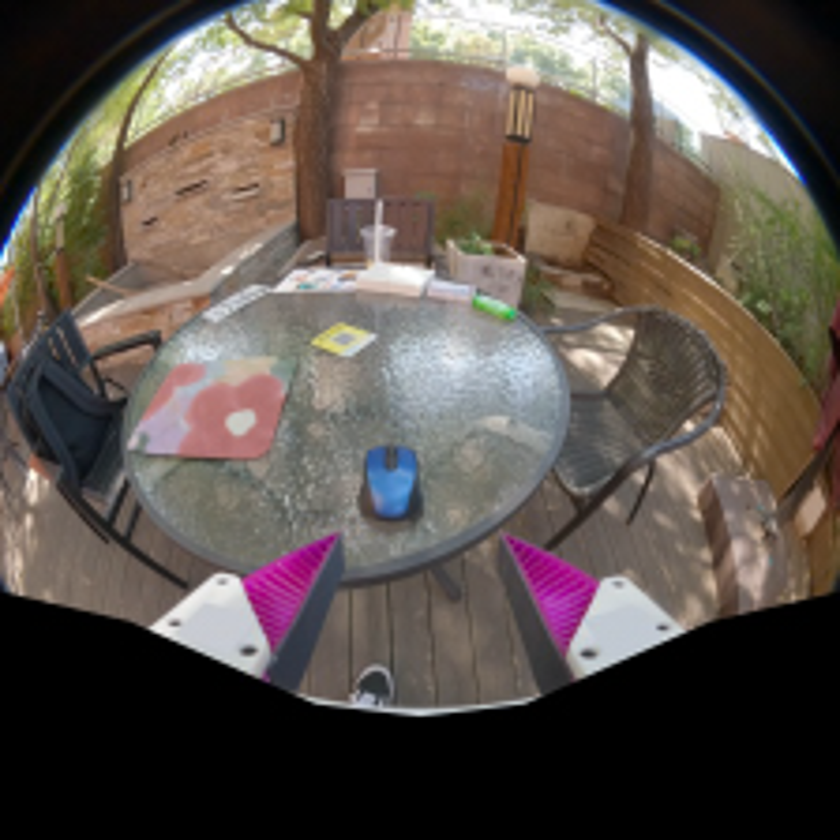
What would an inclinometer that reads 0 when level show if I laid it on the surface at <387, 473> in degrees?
8
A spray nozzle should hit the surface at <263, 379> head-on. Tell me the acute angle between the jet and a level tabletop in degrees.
89
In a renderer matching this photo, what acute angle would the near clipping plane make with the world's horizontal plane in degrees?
45
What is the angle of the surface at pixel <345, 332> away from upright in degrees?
90
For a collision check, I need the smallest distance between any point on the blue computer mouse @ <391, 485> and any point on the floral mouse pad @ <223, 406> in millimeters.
131
